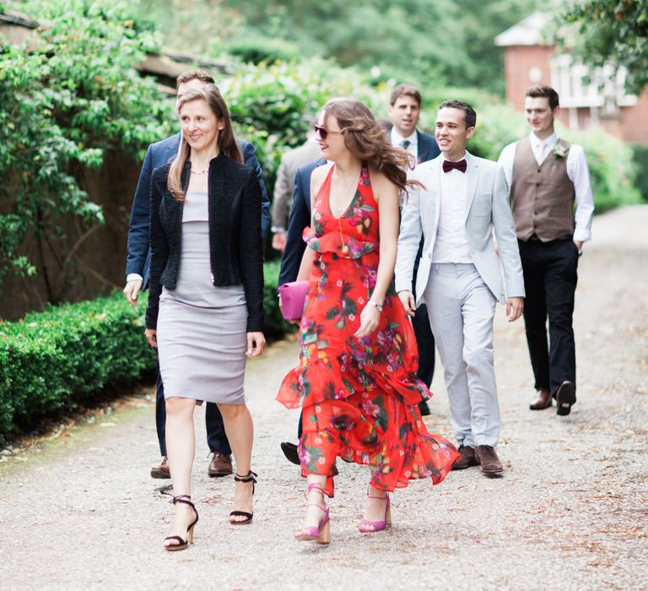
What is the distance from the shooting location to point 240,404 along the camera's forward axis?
16.4ft

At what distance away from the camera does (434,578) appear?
4.14 m

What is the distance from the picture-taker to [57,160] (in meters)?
8.77

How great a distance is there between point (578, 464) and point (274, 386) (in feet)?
11.4

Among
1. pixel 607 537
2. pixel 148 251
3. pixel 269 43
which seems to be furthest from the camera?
pixel 269 43

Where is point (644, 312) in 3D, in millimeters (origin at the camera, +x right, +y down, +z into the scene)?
(4042, 218, 12766)

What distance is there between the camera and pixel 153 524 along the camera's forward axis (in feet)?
16.8

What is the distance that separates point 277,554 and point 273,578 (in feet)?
1.07

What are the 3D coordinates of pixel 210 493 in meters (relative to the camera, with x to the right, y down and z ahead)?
(-0.63, 1.11, 5.65)

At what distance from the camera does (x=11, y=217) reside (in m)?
8.40

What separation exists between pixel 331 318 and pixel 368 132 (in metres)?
0.88

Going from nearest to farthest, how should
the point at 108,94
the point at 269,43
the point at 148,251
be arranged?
1. the point at 148,251
2. the point at 108,94
3. the point at 269,43

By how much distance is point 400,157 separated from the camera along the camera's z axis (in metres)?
4.76

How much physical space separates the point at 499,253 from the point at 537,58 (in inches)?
1890

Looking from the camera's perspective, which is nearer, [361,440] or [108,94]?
[361,440]

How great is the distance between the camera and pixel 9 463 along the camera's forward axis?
6.39 metres

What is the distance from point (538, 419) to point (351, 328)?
3.18 metres

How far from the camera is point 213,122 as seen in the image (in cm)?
488

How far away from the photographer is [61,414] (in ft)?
24.8

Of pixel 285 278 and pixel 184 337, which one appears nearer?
pixel 184 337

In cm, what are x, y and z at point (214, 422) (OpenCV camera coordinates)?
(-66, 77, 612)

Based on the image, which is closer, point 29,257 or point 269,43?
point 29,257

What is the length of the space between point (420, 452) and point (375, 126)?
61.5 inches
